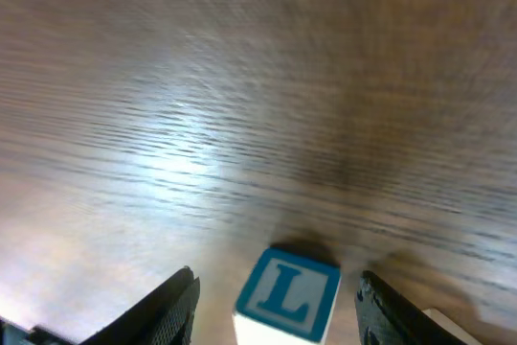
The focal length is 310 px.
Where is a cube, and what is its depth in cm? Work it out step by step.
Pixel: (282, 311)
Edge pixels: (241, 292), (330, 316)
Size in pixels = √((330 - 241)² + (316 - 292)²) = 92 px
Real size ≈ 2.9 cm
Distance = focal length × real size / size in pixels = 310 × 2.9 / 92 = 9.8 cm
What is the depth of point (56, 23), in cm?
9.4
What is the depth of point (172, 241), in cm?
14.4
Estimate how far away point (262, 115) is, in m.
0.09
